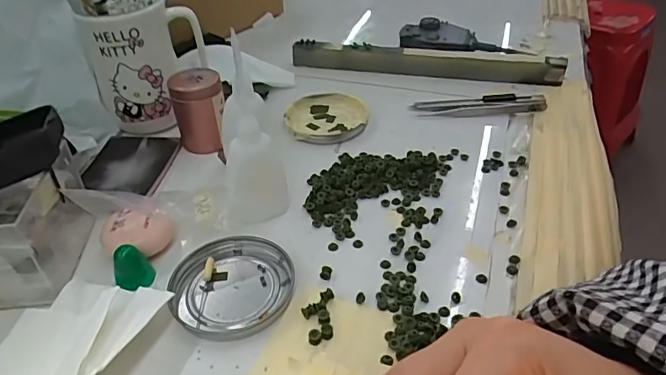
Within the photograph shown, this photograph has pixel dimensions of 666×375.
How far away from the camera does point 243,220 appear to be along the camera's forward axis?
36.5 centimetres

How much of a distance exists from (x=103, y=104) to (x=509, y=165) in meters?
0.368

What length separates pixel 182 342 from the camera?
29.2 cm

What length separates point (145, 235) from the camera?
1.111 ft

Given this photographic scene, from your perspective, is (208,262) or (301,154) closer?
(208,262)

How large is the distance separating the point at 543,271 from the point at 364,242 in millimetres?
120

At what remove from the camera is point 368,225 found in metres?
0.366

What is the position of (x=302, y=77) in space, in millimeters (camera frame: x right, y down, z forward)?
(-35, -124, 557)

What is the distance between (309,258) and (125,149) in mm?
219

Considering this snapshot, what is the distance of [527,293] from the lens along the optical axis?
1.025ft

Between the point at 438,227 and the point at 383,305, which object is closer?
the point at 383,305

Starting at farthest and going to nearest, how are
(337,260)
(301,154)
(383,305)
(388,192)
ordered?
(301,154)
(388,192)
(337,260)
(383,305)

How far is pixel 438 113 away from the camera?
0.486m

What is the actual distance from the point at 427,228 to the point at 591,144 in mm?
190

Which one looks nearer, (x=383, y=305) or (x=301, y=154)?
(x=383, y=305)

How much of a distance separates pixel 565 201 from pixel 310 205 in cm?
19.4

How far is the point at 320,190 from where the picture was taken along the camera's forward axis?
390 millimetres

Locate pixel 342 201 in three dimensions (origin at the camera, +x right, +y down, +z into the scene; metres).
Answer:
(0.007, 0.011, 0.381)

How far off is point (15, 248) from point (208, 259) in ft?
0.369

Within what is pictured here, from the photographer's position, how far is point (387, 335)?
0.954ft

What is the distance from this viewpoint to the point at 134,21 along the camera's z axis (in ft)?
1.334

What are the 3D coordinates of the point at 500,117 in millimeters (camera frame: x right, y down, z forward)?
(163, -68, 478)

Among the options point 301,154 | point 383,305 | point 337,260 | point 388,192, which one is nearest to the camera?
point 383,305
